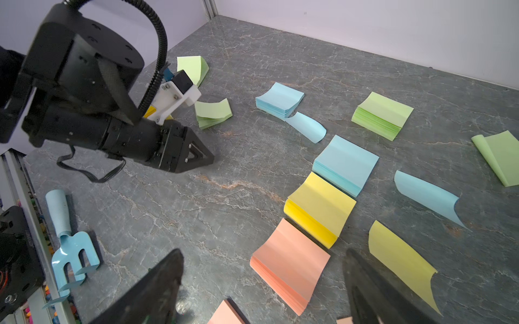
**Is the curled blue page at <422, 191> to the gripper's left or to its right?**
Right, judging by the image.

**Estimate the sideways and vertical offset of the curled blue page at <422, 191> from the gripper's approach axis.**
Go 9.2 in right and 2.8 in down.

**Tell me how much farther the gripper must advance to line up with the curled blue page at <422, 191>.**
6.1 in ahead.

